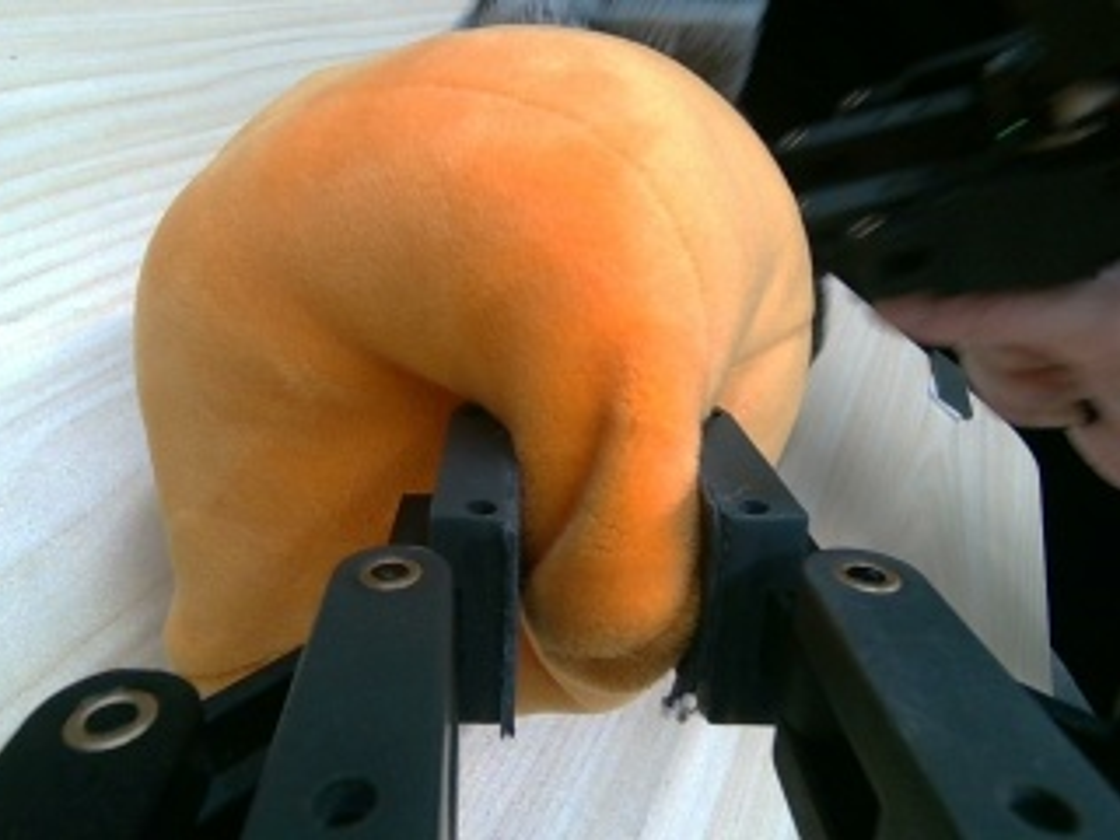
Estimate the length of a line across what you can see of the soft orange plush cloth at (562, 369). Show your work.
Real size ≈ 9.7 cm
Endpoints: (138, 369), (806, 369)
Size in pixels = 806 - 138 = 668 px
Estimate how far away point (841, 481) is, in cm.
29.3
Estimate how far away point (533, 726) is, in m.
0.168
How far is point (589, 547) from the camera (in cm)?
8.1
